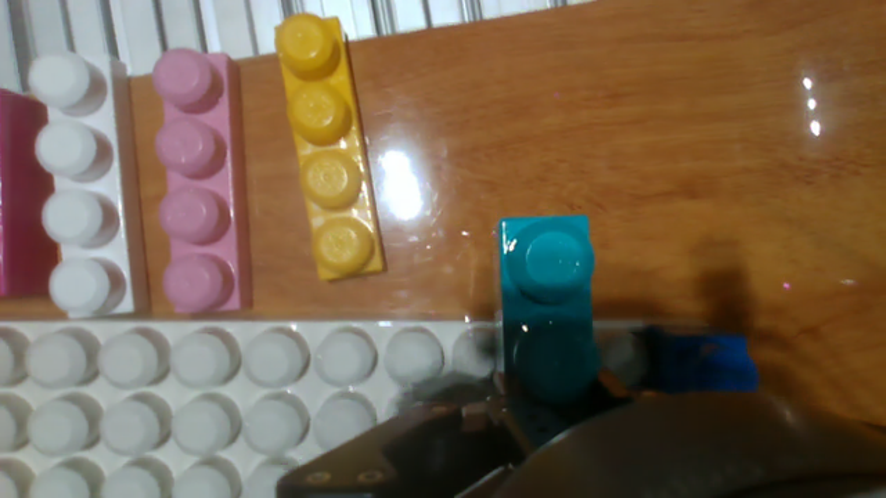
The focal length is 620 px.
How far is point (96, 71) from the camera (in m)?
0.290
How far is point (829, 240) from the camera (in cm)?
32.7
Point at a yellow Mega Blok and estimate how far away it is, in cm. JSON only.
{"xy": [321, 103], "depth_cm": 28.3}
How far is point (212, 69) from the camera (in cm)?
28.9
